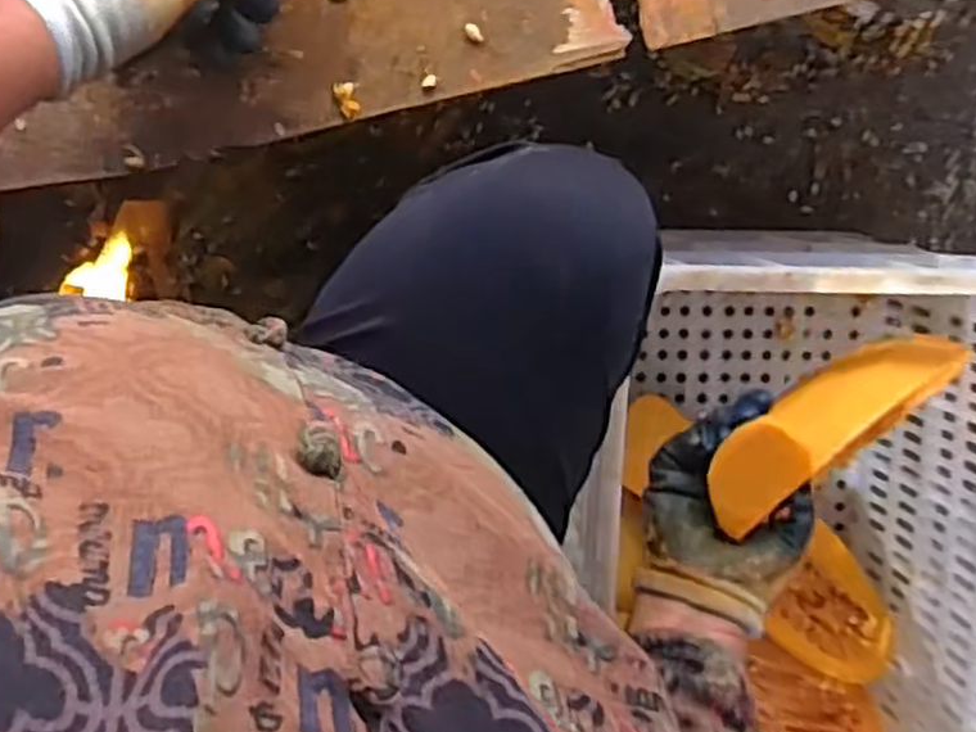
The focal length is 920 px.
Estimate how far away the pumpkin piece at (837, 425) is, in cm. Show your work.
Opposite edges: (713, 519), (953, 341)
Physical size ≈ 19.1 cm
Size in the image = √((953 - 713)² + (519 - 341)²) = 299 px
Distance from the camera = focal length × physical size / size in the image = 920 × 19.1 / 299 = 58.8 cm
